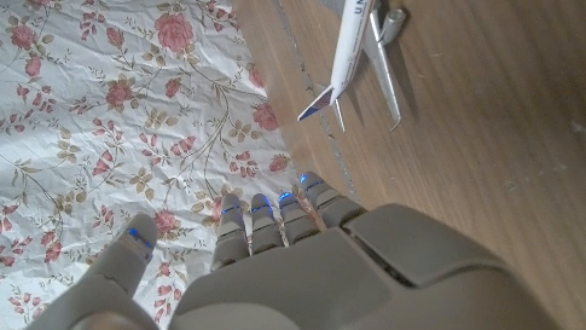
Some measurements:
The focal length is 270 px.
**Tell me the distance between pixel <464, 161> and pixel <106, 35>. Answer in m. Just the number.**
0.690

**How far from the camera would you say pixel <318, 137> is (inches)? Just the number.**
14.6

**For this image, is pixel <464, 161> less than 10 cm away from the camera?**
No

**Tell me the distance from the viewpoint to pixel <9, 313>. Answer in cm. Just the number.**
43.1

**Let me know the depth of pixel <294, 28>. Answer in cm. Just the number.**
32.0

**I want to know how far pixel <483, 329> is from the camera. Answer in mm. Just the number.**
48

